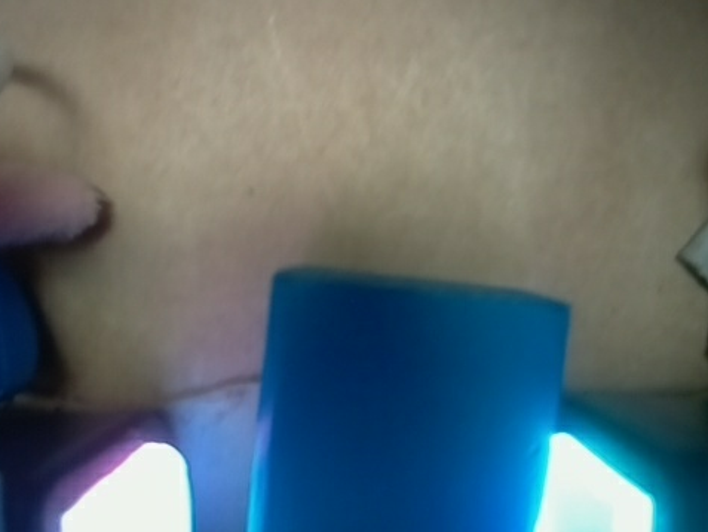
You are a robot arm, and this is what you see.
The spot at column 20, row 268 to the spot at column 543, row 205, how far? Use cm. about 7.2 centimeters
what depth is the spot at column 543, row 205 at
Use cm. about 6.6 centimeters
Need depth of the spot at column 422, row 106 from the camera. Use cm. about 6.5 centimeters
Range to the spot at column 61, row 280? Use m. about 0.064 meters
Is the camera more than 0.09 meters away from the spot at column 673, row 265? nope
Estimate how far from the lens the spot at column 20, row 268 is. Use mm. about 63 millimeters
